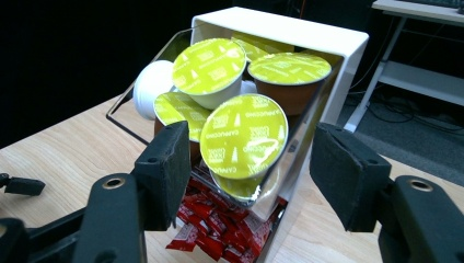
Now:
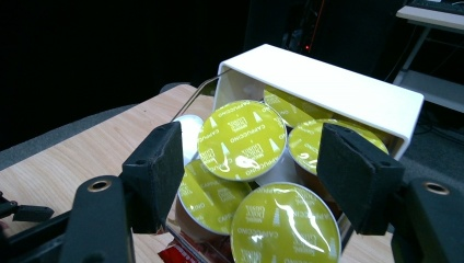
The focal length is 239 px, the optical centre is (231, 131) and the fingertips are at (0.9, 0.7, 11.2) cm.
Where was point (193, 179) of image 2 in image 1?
[168, 103]
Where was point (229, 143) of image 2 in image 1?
[197, 69]
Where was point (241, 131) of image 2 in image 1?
[208, 60]
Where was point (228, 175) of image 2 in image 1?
[196, 91]
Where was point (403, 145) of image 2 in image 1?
[343, 62]
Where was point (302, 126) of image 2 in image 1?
[262, 58]
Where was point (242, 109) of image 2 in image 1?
[209, 45]
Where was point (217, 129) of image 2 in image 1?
[188, 61]
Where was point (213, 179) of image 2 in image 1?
[186, 104]
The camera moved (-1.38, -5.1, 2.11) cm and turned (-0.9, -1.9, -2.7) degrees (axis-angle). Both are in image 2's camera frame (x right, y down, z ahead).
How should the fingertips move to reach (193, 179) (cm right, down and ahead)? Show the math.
Match in image 1: (168, 103)
Lens distortion: small
Without the rotation = (168, 103) rotated by (0.9, 1.9, 2.7) degrees = (178, 97)
Parallax in y = 97 − 179 = -82 px
Pixels from centre = 97 − 131 = -34 px
Depth = (focal length × move down − pixels from centre × move ahead) ÷ parallax = (239 × (-5.1) − (-34) × 2.11) ÷ (-82) = (-1218.9 − (-71.74)) ÷ (-82) = -1147.16 ÷ (-82) = 14.0 cm
Right of the camera = (x − centre x) × depth ÷ focal length = (193 − 231) × 14.0 ÷ 239 = -2.2 cm
Down from the camera = (y − centre y) × depth ÷ focal length = (179 − 131) × 14.0 ÷ 239 = 2.8 cm
Offset = (right, down, depth) − fingertips = (-2.2, 2.8, 14.0) − (0.9, 0.7, 11.2) = (-3.1, 2.1, 2.8) cm
Between the fingers? no
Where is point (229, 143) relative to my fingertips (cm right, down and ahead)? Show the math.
Match in image 1: (197, 69)
Lens distortion: small
Without the rotation = (197, 69) rotated by (0.9, 1.9, 2.7) degrees = (208, 64)
Parallax in y = 64 − 143 = -79 px
Pixels from centre = 64 − 131 = -67 px
Depth = (focal length × move down − pixels from centre × move ahead) ÷ parallax = (239 × (-5.1) − (-67) × 2.11) ÷ (-79) = (-1218.9 − (-141.37)) ÷ (-79) = -1077.53 ÷ (-79) = 13.6 cm
Right of the camera = (x − centre x) × depth ÷ focal length = (229 − 231) × 13.6 ÷ 239 = -0.1 cm
Down from the camera = (y − centre y) × depth ÷ focal length = (143 − 131) × 13.6 ÷ 239 = 0.7 cm
Offset = (right, down, depth) − fingertips = (-0.1, 0.7, 13.6) − (0.9, 0.7, 11.2) = (-1.0, 0.0, 2.4) cm
Between the fingers? no
